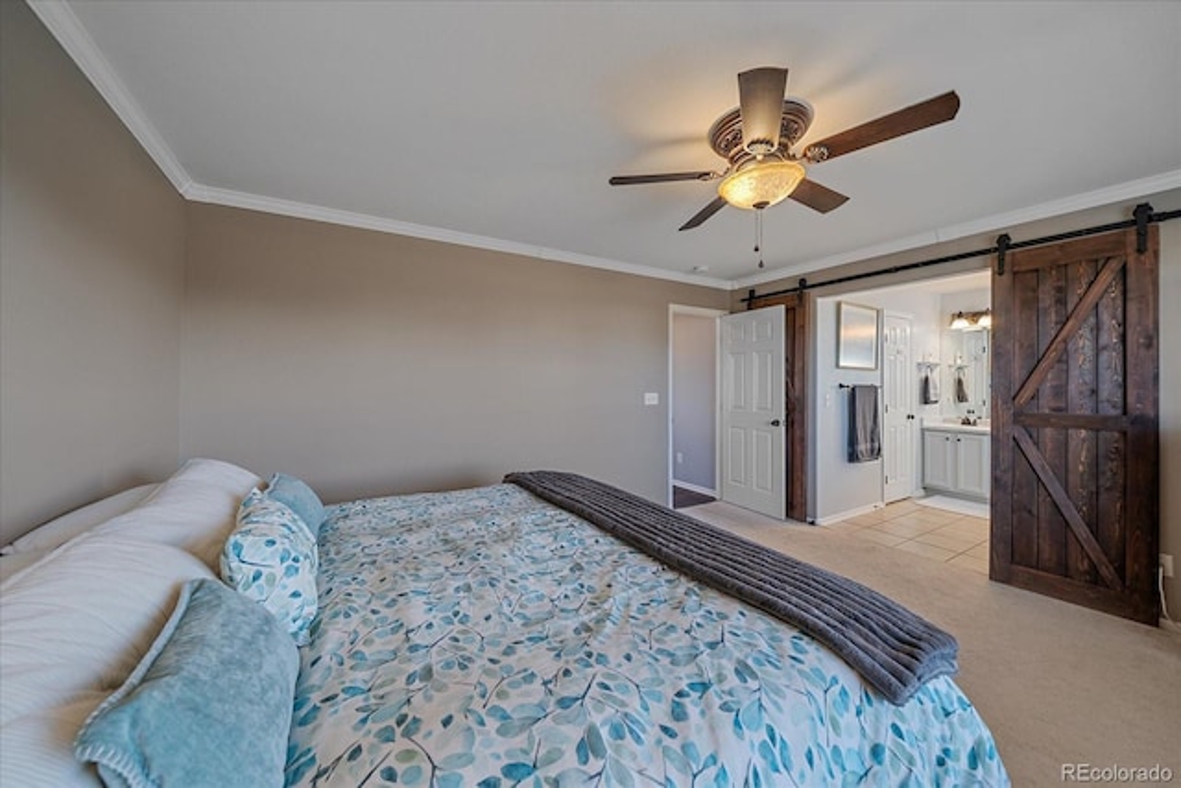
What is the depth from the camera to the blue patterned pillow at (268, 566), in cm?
111.5
